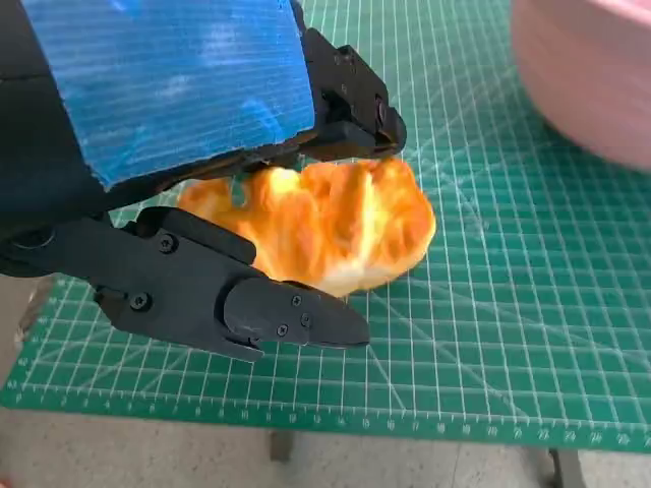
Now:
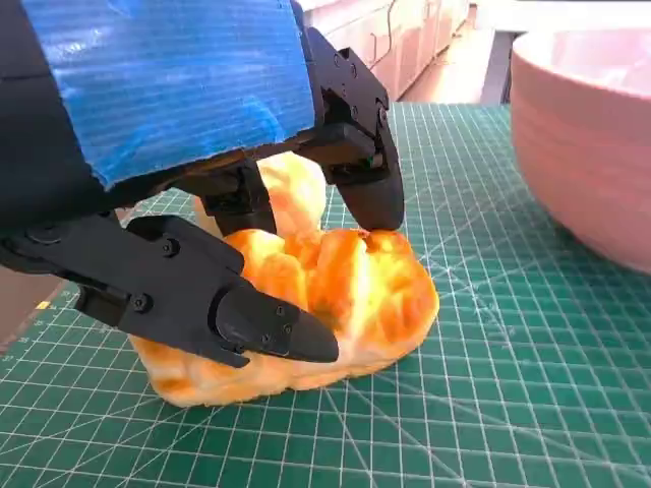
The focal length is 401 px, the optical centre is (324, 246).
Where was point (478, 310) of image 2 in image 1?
[460, 205]
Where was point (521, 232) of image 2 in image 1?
[509, 123]
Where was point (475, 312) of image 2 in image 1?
[457, 207]
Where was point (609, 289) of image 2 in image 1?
[580, 180]
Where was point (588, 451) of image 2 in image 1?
[531, 318]
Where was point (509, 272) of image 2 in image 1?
[492, 166]
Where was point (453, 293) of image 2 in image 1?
[439, 188]
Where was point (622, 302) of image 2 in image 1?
[588, 192]
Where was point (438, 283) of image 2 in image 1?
[427, 180]
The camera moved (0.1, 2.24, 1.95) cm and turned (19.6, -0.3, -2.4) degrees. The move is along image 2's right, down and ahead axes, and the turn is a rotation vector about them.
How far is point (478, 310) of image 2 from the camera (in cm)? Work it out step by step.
Same point in image 1: (460, 205)
Lens distortion: small
Corrected for the turn = (460, 205) rotated by (-19.6, 0.3, 2.4) degrees = (465, 350)
Disparity in y = 350 - 310 = 40 px
Pixels from centre = 350 - 246 = 104 px
Depth = (focal length * move down - pixels from centre * move ahead) / disparity = (401 * 2.24 - 104 * 1.95) / 40 = (898.24 - 202.8) / 40 = 695.44 / 40 = 17.4 cm
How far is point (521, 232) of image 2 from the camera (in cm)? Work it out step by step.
Same point in image 1: (509, 123)
Lens distortion: small
Corrected for the turn = (509, 123) rotated by (-19.6, 0.3, 2.4) degrees = (506, 271)
Disparity in y = 271 - 232 = 39 px
Pixels from centre = 271 - 246 = 25 px
Depth = (focal length * move down - pixels from centre * move ahead) / disparity = (401 * 2.24 - 25 * 1.95) / 39 = (898.24 - 48.75) / 39 = 849.49 / 39 = 21.8 cm
